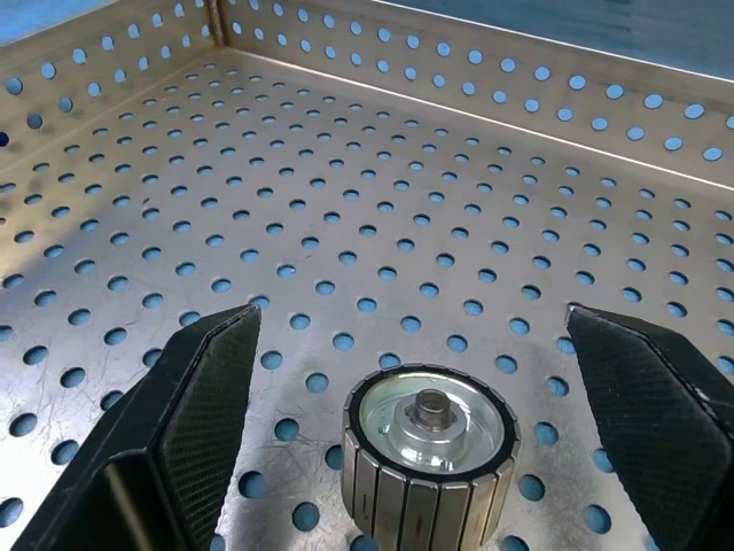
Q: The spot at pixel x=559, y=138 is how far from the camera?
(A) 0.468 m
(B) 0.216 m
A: B
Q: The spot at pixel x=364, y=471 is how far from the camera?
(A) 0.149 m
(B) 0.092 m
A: B
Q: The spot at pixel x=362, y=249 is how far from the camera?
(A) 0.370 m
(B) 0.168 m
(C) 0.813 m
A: B
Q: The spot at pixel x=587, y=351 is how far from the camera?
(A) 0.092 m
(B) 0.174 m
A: A
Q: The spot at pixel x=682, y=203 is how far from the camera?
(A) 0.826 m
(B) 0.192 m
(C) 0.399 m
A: B
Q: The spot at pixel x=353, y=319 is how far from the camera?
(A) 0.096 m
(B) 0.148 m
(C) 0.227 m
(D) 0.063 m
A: B
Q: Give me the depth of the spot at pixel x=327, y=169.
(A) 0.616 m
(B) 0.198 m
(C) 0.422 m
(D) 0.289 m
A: B
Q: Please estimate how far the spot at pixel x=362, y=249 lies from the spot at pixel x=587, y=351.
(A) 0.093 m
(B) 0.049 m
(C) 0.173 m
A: A
